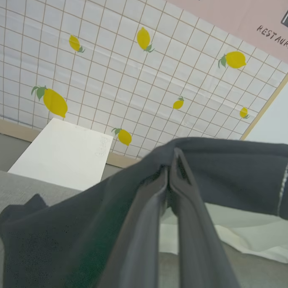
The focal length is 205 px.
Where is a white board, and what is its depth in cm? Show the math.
Position in the image: (62, 151)
Opposite edges: (30, 144), (104, 166)
Span in the image = √((104 - 30)² + (166 - 144)²) = 77 px
Actual span ≈ 22.6 cm
Depth = focal length × actual span / span in the image = 205 × 22.6 / 77 = 60.2 cm
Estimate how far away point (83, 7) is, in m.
0.537
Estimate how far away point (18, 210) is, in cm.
22.2
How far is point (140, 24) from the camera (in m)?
0.567
